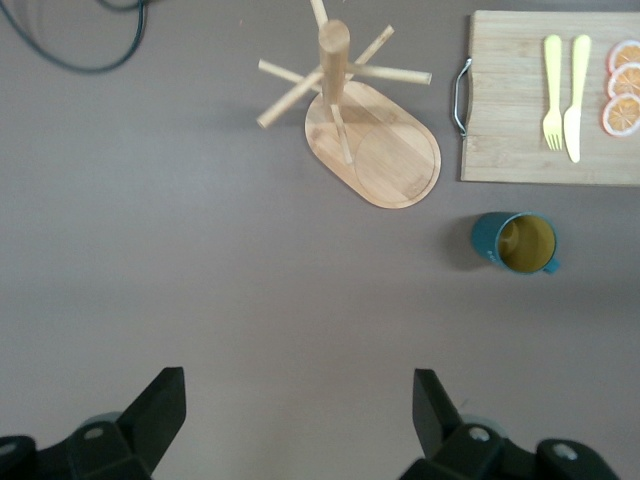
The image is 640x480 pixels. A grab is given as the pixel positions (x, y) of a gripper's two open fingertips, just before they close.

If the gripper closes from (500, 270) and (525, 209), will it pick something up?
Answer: Yes

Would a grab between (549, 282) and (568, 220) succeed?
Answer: No

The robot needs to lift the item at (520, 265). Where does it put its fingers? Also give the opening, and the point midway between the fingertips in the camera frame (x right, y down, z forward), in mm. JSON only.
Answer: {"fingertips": [[506, 272], [524, 209]], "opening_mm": 90, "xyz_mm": [264, -4, 530]}

